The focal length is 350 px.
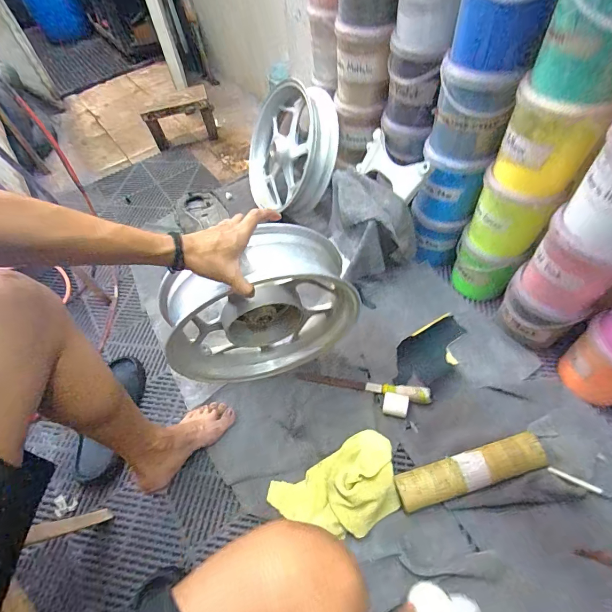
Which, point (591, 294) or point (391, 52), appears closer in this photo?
point (591, 294)

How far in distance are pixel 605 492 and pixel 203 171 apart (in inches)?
59.50

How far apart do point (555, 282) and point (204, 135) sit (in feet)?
5.09

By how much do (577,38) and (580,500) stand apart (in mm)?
778

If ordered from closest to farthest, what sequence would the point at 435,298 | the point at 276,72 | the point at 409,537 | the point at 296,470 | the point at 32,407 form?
the point at 32,407 → the point at 409,537 → the point at 296,470 → the point at 435,298 → the point at 276,72

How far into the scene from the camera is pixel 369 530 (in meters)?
0.65

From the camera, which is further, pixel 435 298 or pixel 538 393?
pixel 435 298

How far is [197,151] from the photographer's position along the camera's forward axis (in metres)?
1.45

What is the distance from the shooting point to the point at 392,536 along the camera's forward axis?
0.65 m

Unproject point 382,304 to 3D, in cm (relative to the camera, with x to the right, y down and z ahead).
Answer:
(20.8, -0.5, 96.0)

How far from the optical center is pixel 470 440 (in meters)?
0.74

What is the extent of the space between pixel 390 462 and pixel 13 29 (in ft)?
7.68

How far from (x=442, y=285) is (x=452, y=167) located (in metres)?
0.33

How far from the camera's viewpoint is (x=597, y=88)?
525mm

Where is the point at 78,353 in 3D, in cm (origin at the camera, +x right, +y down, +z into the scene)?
(-31.0, 6.4, 48.2)

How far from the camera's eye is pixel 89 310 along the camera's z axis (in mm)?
1009

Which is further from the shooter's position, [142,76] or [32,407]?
[142,76]

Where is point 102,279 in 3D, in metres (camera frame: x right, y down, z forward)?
(-0.604, -0.078, 1.049)

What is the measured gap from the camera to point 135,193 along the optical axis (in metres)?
1.37

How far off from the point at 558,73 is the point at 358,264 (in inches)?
20.43

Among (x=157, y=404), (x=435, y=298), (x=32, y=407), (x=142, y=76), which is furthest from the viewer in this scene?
(x=142, y=76)

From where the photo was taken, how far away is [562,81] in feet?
1.81

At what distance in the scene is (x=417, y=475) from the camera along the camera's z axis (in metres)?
0.66
